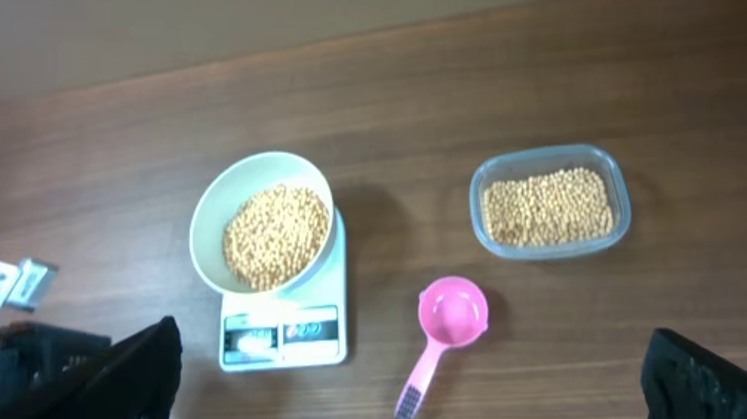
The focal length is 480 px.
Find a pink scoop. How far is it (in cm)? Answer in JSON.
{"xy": [452, 302], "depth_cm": 52.8}
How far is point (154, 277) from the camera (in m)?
0.64
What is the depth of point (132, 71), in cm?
80.4
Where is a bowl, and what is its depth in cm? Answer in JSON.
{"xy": [515, 166], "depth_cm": 54.7}
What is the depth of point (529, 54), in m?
0.69
